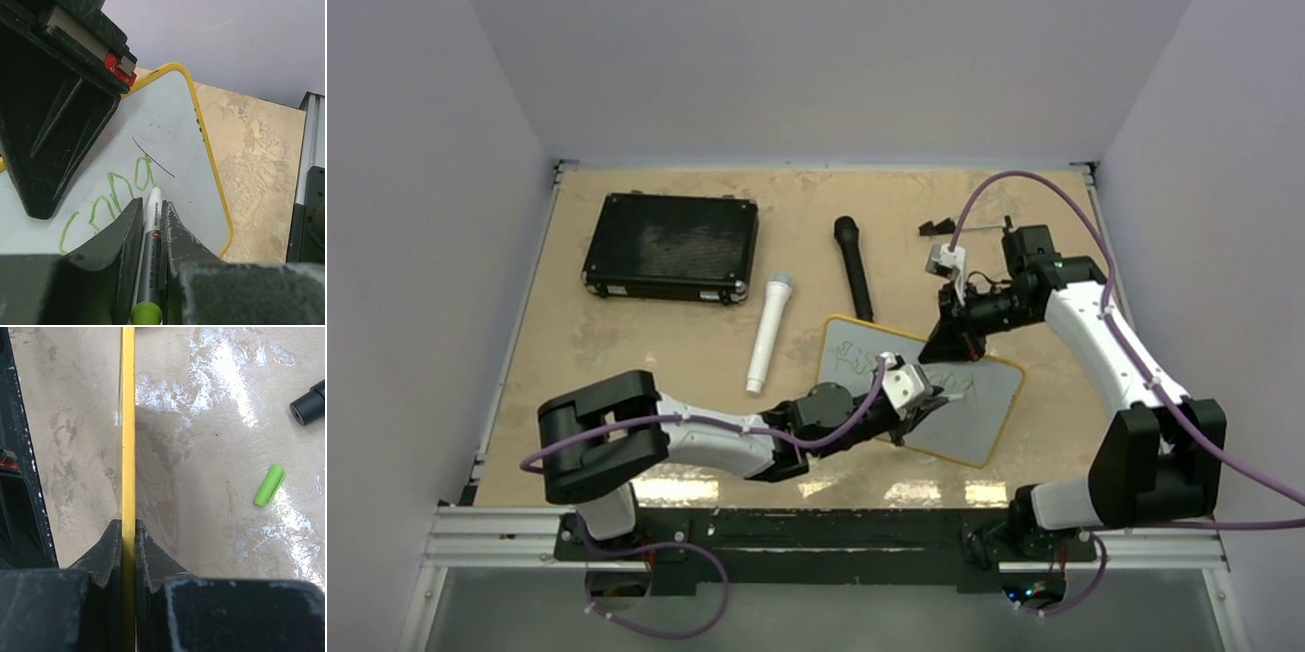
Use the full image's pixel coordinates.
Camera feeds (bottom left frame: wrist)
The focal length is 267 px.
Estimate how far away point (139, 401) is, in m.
0.324
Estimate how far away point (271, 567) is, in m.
0.255
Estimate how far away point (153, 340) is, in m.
0.322
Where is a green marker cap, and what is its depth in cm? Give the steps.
Pixel: (268, 484)
Opposite edges: (259, 506), (280, 466)
Size in pixels = √((280 − 259)² + (506 − 466)²) = 45 px
Real size ≈ 4.2 cm
Distance = focal length × real size ÷ size in pixels = 267 × 4.2 ÷ 45 = 24.9 cm
